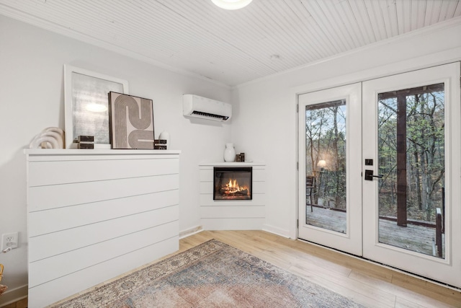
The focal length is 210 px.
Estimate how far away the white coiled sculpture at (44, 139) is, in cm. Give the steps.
Edges: (29, 142), (64, 142)
Actual span ≈ 31.4 cm
Span in the image = 64 - 29 = 35 px
Depth = focal length · actual span / span in the image = 210 · 31.4 / 35 = 188.4 cm
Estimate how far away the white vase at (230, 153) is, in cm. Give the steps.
Edges: (229, 143), (229, 162)
Actual span ≈ 31.8 cm
Span in the image = 162 - 143 = 19 px
Depth = focal length · actual span / span in the image = 210 · 31.8 / 19 = 351.5 cm
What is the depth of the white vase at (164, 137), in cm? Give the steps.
Edges: (166, 131), (166, 149)
Actual span ≈ 23.0 cm
Span in the image = 149 - 131 = 18 px
Depth = focal length · actual span / span in the image = 210 · 23.0 / 18 = 268.3 cm
